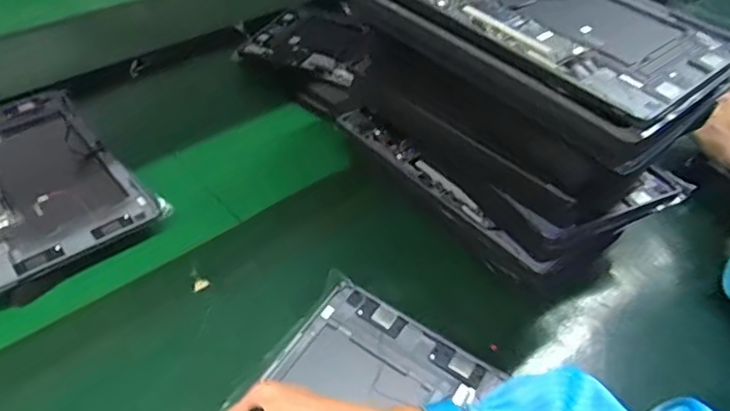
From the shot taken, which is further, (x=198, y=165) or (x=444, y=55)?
(x=198, y=165)

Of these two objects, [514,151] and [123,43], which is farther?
[123,43]

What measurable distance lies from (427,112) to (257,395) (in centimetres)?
29.8

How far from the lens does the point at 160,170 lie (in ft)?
1.93

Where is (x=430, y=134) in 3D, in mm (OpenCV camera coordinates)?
(59, -67, 541)

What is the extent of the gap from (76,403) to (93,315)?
6.9 cm

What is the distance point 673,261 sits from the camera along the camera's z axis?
554mm

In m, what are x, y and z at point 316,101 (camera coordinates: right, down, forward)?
(-0.059, -0.124, 0.667)

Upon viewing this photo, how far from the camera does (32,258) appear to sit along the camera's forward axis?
0.45m

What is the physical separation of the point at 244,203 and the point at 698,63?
0.39m

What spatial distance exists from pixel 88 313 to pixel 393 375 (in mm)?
247

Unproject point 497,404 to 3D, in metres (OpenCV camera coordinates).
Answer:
(0.077, 0.118, 0.351)

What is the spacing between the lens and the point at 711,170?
1.898 feet

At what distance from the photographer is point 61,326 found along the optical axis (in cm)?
42.9

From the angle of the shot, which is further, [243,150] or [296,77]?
[296,77]

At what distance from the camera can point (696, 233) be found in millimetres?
560

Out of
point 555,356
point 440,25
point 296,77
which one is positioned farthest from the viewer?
point 296,77

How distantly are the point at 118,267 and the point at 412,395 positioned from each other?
28.9 centimetres

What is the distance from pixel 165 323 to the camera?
45.3cm

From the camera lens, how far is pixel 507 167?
48.7 centimetres

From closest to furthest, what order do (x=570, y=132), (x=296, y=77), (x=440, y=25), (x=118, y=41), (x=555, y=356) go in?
1. (x=570, y=132)
2. (x=440, y=25)
3. (x=555, y=356)
4. (x=296, y=77)
5. (x=118, y=41)

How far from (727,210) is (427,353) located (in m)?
0.32

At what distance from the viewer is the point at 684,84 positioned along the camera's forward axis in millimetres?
402
